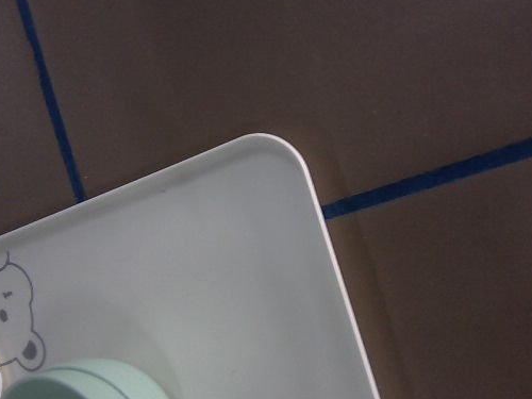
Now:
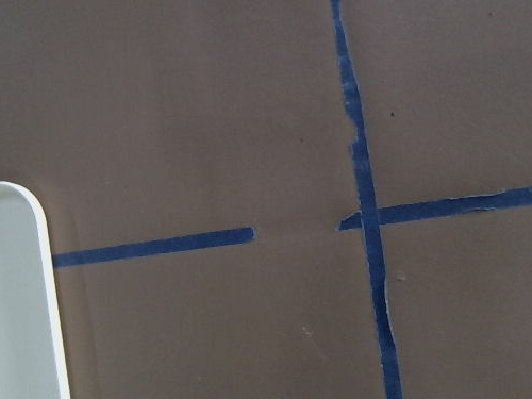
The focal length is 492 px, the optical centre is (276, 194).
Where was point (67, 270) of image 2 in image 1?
[338, 221]
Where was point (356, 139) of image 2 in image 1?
out of view
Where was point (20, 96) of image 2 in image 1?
[246, 39]
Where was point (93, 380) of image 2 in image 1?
[390, 340]
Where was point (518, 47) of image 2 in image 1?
out of view
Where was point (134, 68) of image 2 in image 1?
out of view
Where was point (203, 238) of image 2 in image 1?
[514, 150]
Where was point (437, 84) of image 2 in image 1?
out of view
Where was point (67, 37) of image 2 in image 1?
out of view
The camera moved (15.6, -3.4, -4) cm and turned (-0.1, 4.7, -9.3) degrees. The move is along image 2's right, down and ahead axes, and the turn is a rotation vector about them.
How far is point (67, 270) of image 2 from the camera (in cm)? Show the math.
Same point in image 1: (338, 221)
Lens distortion: small
With the camera's turn undone = (338, 221) rotated by (0.1, -4.7, 9.3) degrees = (292, 226)
Shift in x = 292 - 67 = 225 px
Pixels from centre = 292 - 276 = 16 px
Depth = (focal length * move right - pixels from centre * move ahead) / shift = (492 * 15.6 - 16 * (-4)) / 225 = (7675.2 - (-64)) / 225 = 7739.2 / 225 = 34.4 cm
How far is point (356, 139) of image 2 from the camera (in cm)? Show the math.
Same point in image 1: out of view, so can't triangulate
Depth ≈ 29.0 cm
